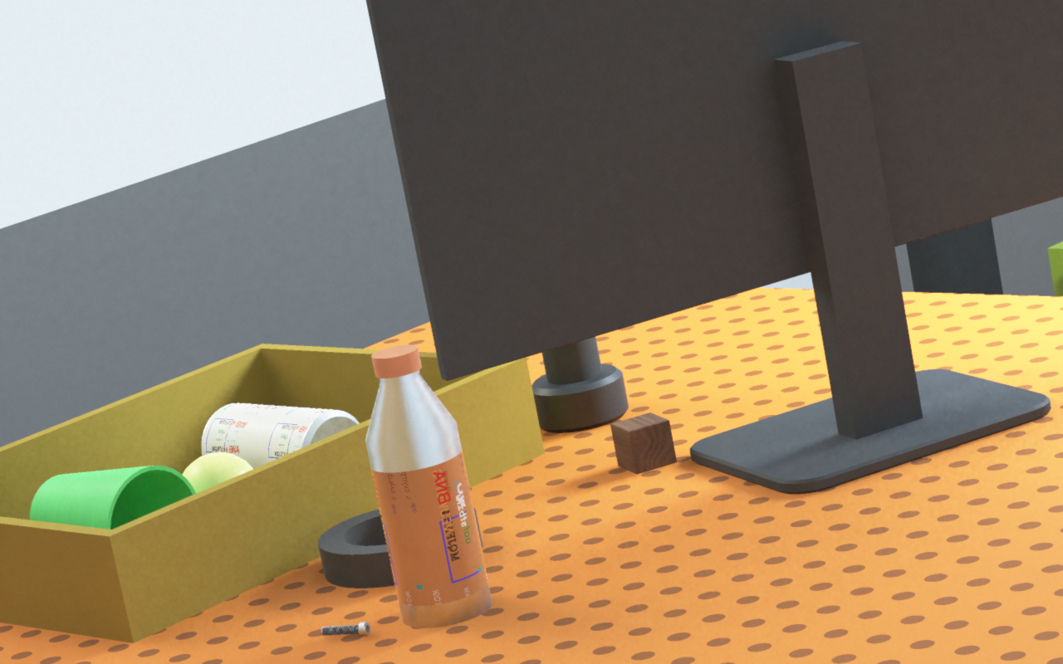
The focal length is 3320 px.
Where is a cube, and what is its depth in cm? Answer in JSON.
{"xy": [644, 443], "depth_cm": 236.1}
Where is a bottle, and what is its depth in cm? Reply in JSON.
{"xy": [423, 497], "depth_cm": 208.7}
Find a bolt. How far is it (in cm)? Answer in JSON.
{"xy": [348, 629], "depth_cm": 211.9}
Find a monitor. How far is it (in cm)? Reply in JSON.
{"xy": [722, 186], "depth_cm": 226.7}
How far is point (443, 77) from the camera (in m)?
2.166
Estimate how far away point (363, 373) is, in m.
2.565
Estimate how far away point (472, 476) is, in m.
2.412
